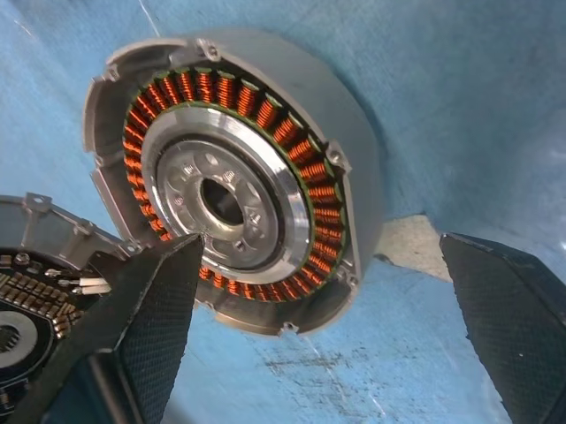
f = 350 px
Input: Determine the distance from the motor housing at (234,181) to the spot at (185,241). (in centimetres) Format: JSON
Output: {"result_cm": 2.1}
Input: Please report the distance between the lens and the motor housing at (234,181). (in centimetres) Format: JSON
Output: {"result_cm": 9.7}
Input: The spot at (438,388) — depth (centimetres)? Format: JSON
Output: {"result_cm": 16.1}
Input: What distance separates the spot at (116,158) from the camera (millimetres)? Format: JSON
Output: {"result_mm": 118}
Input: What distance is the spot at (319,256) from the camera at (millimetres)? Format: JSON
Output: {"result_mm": 101}
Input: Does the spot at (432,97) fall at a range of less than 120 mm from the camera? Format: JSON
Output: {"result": true}
